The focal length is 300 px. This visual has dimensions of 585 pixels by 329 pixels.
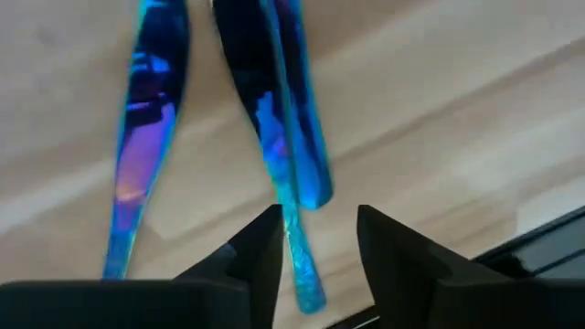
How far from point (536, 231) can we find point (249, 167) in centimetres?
22.8

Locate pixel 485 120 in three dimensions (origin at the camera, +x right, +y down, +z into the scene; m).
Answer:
(0.103, -0.026, 0.159)

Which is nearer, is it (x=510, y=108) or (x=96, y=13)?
(x=96, y=13)

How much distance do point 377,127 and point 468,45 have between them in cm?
5.4

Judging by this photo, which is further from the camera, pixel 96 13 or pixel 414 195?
pixel 414 195

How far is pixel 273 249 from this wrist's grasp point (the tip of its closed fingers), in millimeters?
33

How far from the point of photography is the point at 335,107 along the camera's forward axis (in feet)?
0.446

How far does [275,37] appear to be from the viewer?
112 millimetres

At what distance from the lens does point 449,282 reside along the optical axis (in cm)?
5.6

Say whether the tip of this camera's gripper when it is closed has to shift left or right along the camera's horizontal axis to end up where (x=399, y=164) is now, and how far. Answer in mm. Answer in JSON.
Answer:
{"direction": "right", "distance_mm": 47}

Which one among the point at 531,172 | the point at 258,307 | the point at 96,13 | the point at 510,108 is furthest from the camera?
the point at 531,172

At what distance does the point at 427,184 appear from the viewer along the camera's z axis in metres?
0.174

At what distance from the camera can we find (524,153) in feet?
0.585

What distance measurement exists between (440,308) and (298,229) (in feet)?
0.381

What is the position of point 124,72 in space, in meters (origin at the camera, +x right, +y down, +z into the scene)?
(-0.064, -0.036, 0.110)

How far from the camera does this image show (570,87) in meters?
0.159

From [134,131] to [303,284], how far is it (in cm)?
13.9

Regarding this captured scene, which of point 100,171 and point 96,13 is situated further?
point 100,171

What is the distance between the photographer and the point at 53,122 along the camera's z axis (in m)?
0.114

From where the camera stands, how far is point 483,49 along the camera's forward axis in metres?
0.137

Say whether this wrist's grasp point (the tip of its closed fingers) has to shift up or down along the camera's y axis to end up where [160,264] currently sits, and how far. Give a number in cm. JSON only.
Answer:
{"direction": "down", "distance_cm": 3.4}

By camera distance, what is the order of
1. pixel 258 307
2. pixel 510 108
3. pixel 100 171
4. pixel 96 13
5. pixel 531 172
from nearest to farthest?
pixel 258 307
pixel 96 13
pixel 100 171
pixel 510 108
pixel 531 172

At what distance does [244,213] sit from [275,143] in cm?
4.4

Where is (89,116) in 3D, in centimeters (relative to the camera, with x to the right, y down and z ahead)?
(-8.1, -2.0, 11.5)

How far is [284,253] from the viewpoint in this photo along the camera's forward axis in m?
0.178

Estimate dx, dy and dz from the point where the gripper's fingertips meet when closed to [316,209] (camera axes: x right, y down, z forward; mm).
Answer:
(2, 5, 56)

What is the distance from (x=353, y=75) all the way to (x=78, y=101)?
0.111 meters
